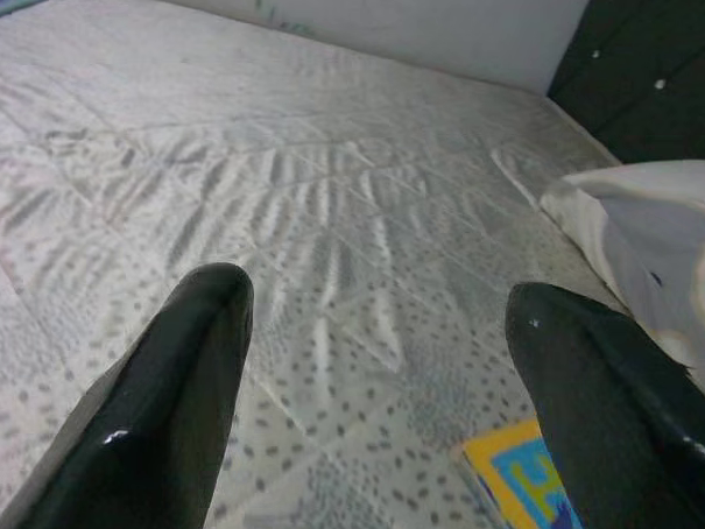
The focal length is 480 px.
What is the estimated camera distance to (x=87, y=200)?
0.481 metres

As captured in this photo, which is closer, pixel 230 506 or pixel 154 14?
pixel 230 506

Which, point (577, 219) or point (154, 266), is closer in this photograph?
point (154, 266)

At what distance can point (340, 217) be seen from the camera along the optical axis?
22.45 inches

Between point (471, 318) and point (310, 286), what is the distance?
167mm

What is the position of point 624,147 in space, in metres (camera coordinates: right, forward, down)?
(0.592, 1.015, -0.256)

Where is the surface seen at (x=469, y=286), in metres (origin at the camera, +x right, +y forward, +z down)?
(0.131, 0.524, 0.024)

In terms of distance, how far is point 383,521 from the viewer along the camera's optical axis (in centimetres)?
29.4

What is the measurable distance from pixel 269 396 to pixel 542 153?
83.9 centimetres

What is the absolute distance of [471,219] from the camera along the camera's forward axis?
2.157 feet

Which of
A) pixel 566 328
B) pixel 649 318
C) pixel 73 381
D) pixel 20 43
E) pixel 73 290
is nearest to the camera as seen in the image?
pixel 566 328

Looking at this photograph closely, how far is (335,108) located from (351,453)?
2.255 ft

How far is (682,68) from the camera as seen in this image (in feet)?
2.963

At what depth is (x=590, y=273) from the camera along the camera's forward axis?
0.626 m

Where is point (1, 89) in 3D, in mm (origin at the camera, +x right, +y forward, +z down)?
(-473, 629, -237)

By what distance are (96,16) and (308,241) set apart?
2.670ft

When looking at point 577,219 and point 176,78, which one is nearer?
point 577,219

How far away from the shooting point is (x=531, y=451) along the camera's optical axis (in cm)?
35.5

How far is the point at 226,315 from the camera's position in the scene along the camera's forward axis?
0.273ft

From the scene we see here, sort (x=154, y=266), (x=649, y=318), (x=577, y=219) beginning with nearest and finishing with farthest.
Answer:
(x=154, y=266)
(x=649, y=318)
(x=577, y=219)

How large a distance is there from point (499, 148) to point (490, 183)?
184 millimetres

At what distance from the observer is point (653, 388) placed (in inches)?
2.48

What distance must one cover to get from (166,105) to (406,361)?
0.547 metres
